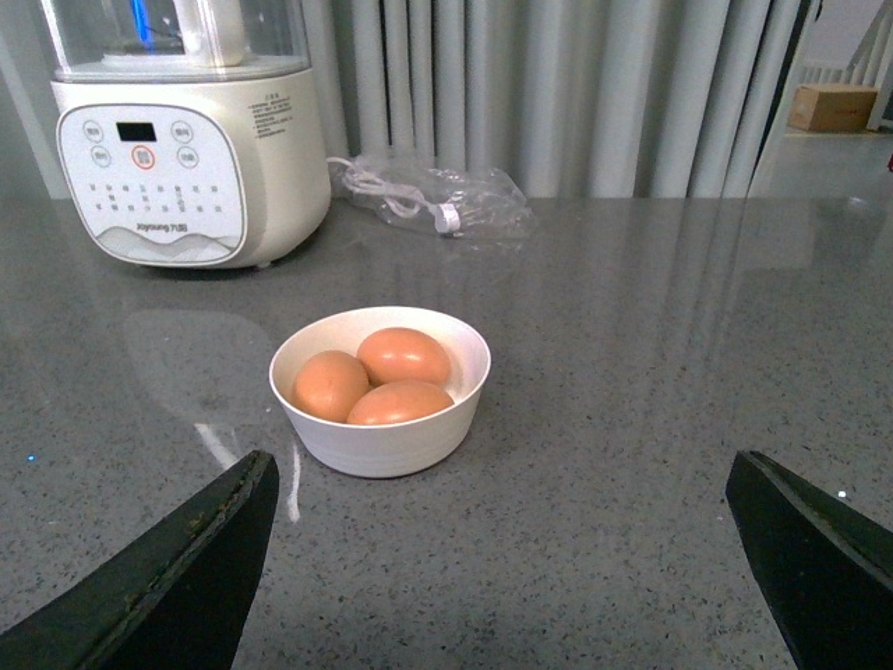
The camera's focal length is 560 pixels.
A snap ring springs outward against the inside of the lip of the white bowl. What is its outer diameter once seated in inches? 4.3
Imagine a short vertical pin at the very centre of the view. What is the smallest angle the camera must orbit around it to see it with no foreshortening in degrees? 30
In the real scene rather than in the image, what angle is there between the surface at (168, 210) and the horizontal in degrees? 89
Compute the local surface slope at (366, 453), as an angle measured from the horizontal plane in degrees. 73
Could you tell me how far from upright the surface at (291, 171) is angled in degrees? 1
